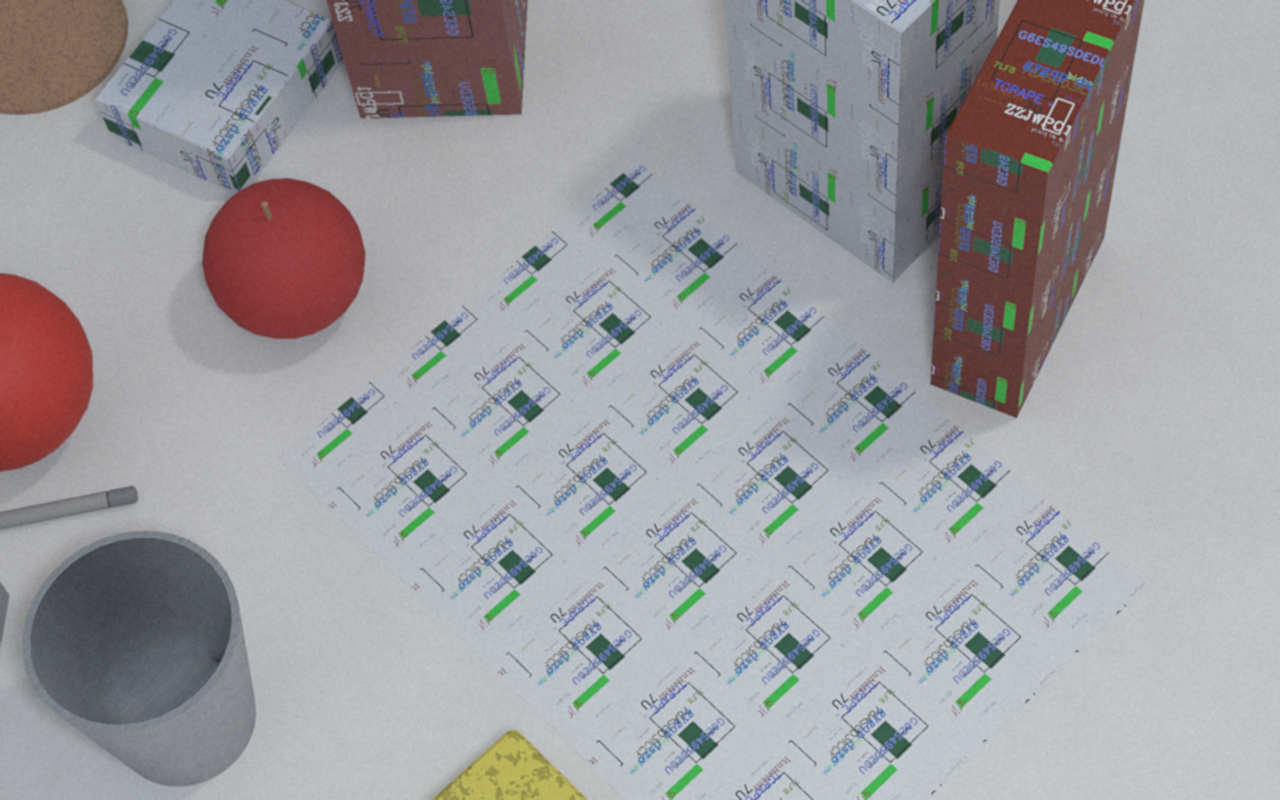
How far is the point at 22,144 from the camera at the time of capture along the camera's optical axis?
3.734ft

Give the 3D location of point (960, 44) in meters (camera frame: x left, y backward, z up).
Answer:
(-0.125, -0.967, 0.139)

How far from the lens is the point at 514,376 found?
1.059 m

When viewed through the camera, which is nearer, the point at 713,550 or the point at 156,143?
the point at 713,550

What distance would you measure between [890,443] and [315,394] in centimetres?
24.6

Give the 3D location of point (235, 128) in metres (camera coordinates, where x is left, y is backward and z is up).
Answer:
(0.179, -1.096, 0.120)

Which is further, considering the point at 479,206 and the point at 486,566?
the point at 479,206

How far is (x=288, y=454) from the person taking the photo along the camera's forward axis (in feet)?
3.439

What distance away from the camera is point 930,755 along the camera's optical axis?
3.157 ft

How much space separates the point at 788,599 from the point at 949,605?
6.4 centimetres

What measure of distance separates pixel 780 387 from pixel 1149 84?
0.226 meters

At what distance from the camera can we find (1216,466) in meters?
1.015

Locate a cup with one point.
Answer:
[145,655]

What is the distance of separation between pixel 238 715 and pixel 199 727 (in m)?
0.032

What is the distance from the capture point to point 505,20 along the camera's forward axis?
1071 millimetres

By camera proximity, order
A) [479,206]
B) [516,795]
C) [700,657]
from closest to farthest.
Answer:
[516,795] < [700,657] < [479,206]

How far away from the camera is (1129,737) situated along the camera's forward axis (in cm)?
96.0

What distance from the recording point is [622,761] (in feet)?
3.183
